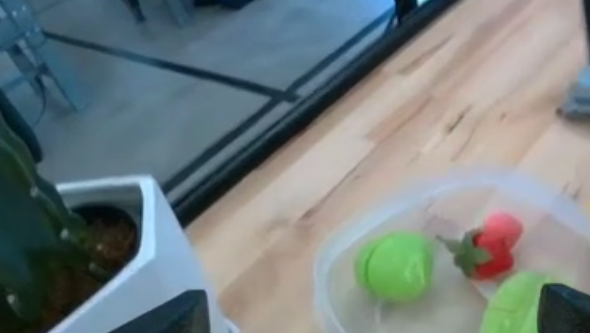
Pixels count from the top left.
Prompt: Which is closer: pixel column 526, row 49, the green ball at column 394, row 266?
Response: The green ball at column 394, row 266.

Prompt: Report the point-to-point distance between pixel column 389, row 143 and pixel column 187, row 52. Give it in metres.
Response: 3.1 m.

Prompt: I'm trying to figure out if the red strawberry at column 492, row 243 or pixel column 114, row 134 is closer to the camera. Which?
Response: The red strawberry at column 492, row 243.

